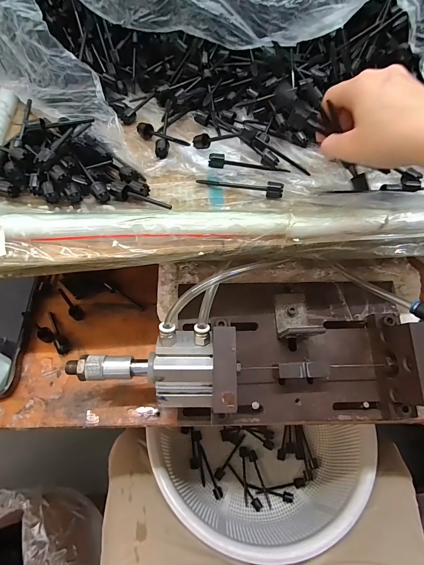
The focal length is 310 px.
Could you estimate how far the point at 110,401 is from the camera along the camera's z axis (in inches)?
13.39

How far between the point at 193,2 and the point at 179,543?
2.123 ft

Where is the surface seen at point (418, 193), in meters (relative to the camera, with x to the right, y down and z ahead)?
(0.185, -0.079, 0.277)

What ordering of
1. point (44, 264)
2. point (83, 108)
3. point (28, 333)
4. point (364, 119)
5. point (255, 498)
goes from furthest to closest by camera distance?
point (255, 498)
point (28, 333)
point (83, 108)
point (44, 264)
point (364, 119)

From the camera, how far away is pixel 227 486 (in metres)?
0.542

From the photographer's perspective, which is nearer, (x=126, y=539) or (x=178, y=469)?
(x=126, y=539)

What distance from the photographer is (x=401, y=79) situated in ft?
0.737

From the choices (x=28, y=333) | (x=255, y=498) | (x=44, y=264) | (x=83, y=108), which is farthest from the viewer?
(x=255, y=498)

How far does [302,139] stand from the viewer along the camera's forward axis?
13.90 inches

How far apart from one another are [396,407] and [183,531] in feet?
1.057

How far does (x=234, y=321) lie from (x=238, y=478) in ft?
1.186

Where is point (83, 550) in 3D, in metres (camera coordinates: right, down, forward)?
(-0.212, 0.443, 0.511)

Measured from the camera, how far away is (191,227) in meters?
0.267

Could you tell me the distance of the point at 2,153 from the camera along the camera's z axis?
11.54 inches

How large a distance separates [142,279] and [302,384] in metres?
0.239

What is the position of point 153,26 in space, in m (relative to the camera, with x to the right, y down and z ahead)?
(-0.069, -0.300, 0.364)

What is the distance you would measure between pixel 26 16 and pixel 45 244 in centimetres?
20.7

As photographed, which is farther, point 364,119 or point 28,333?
point 28,333

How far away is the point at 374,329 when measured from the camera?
33.1 cm

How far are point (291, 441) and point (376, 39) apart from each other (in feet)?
2.027

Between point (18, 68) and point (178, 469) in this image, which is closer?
point (18, 68)

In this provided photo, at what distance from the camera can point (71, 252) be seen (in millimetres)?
270

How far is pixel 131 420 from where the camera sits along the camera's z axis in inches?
12.97
